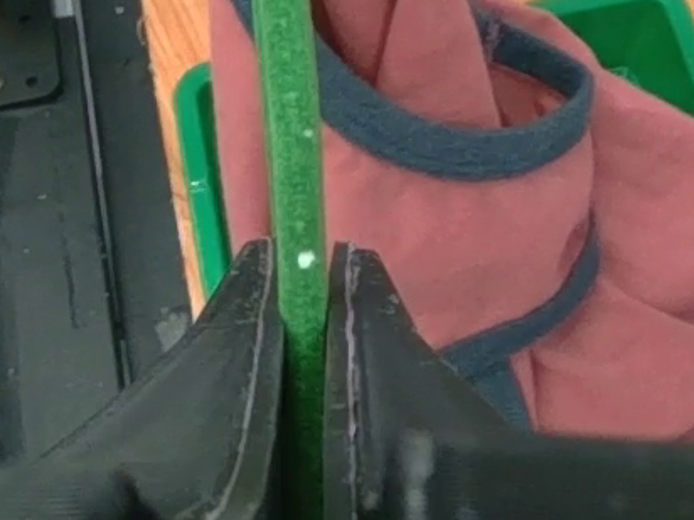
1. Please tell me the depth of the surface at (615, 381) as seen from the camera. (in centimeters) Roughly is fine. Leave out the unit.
40
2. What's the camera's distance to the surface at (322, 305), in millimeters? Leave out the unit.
115
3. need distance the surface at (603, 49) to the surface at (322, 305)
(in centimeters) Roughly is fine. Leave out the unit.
45
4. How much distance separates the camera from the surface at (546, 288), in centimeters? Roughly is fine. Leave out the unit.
35
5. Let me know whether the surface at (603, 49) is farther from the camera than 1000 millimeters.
no
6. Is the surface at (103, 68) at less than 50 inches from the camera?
yes
